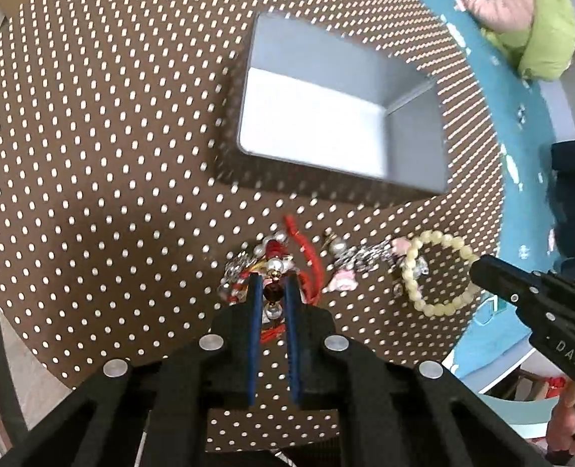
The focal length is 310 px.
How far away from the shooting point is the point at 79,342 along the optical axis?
6.15 inches

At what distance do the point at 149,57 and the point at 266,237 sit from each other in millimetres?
160

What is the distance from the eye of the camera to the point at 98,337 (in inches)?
6.36

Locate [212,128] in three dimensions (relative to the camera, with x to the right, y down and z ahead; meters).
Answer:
(-0.051, -0.072, 0.199)

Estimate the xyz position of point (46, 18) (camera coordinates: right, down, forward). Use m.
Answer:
(-0.199, -0.173, 0.147)

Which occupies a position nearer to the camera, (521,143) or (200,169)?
(200,169)

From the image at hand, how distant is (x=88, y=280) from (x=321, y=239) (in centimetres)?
16.3

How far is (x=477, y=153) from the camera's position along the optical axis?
0.308m

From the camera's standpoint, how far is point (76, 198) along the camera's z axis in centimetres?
16.2

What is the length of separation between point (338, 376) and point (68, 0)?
1.037ft

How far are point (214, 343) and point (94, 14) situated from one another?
26.1 centimetres

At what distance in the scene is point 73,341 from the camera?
0.507ft

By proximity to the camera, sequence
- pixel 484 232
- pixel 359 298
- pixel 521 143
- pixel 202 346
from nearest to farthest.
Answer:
1. pixel 202 346
2. pixel 359 298
3. pixel 484 232
4. pixel 521 143

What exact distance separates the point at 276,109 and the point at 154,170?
0.324 feet

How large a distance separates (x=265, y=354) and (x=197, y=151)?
0.147m

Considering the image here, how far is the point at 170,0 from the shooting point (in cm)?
18.9

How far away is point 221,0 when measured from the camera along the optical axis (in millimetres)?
206

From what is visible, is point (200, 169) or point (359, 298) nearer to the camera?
point (200, 169)

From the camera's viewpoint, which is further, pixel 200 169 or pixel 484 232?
pixel 484 232

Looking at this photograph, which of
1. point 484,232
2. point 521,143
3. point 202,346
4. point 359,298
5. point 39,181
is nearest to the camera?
point 202,346

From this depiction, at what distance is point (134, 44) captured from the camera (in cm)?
17.8

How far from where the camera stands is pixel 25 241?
14.7 centimetres

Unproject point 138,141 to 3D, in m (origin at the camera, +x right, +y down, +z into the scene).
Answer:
(-0.098, -0.060, 0.179)
